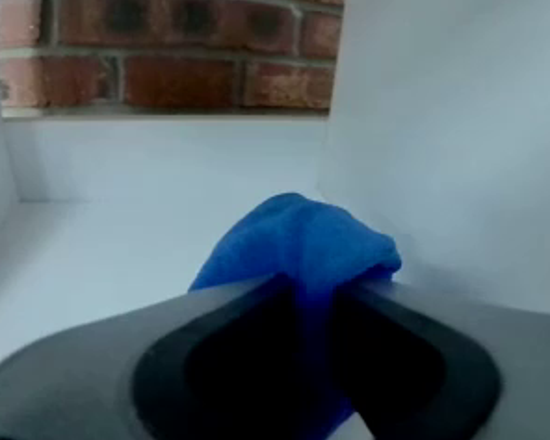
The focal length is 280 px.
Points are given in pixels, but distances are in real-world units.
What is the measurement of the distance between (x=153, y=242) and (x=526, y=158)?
0.680 ft

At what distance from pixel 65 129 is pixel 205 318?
0.189m

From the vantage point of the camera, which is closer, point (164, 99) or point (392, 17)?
point (392, 17)

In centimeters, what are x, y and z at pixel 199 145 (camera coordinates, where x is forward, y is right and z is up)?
(20.9, -5.9, 5.6)

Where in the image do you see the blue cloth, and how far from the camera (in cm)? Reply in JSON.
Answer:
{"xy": [298, 242], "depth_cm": 11.2}

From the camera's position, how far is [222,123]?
204 millimetres

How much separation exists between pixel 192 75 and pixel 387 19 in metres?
0.194

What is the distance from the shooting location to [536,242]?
0.280 feet

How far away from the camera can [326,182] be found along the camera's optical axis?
0.241 metres

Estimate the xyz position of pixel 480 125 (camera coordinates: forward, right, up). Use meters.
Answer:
(0.098, 0.089, 0.037)

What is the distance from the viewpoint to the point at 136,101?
24.9 centimetres

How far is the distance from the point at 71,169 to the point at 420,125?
245 mm

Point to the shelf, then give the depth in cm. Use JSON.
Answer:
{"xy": [125, 255], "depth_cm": 17.2}

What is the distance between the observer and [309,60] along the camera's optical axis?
0.268m

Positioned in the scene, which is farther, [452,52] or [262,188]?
[262,188]

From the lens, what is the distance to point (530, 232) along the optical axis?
0.087 m

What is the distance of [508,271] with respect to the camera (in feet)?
0.324

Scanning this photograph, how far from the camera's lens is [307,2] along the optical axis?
0.757 ft

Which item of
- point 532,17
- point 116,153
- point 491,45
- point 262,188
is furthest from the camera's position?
point 262,188
